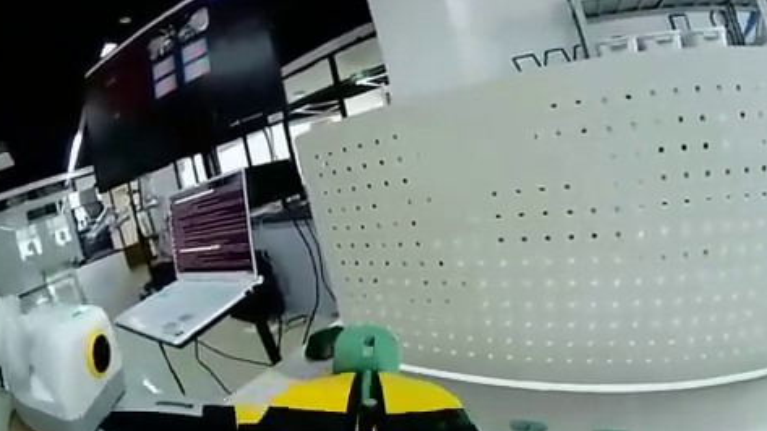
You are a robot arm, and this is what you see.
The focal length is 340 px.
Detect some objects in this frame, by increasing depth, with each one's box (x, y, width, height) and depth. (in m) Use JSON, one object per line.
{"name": "silver laptop", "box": [115, 172, 146, 175], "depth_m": 0.774}
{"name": "white storage box", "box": [597, 36, 42, 21], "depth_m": 1.396}

